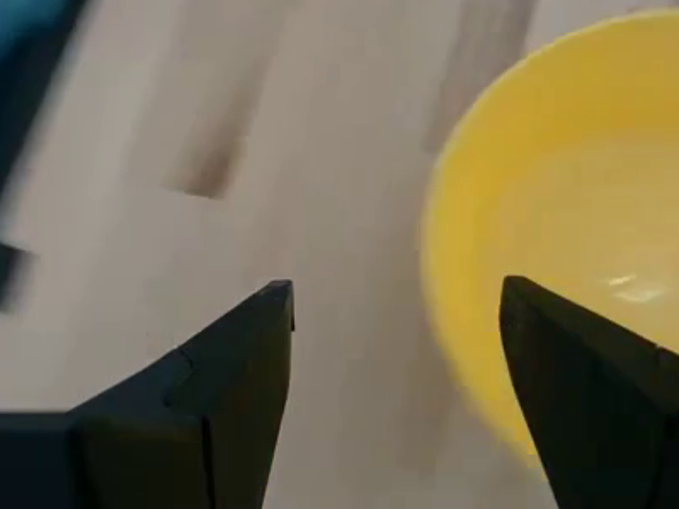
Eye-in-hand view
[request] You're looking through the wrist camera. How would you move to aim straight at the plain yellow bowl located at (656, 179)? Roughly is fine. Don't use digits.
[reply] Eight centimetres right, one centimetre up
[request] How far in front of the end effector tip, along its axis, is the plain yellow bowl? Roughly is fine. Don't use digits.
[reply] Six centimetres
